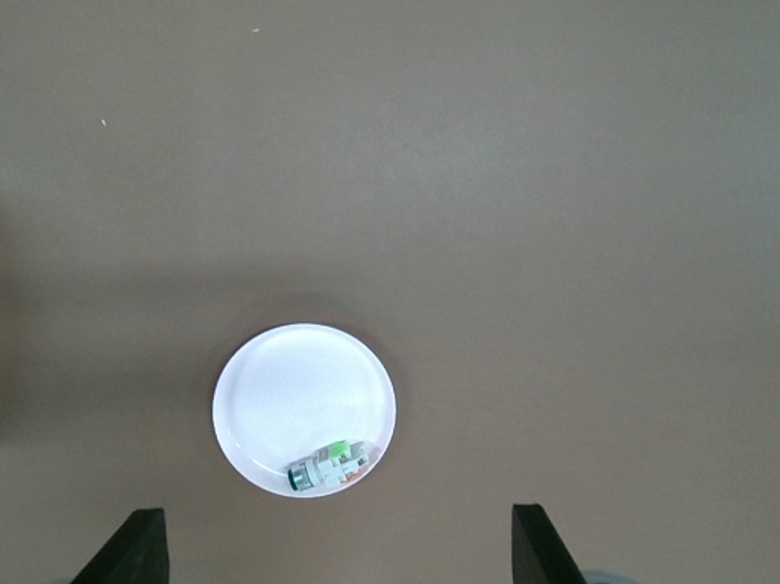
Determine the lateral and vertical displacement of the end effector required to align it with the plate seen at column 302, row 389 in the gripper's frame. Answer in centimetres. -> left by 6.3 centimetres; down by 7.8 centimetres
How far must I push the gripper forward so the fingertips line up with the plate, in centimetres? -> ~43.6 centimetres
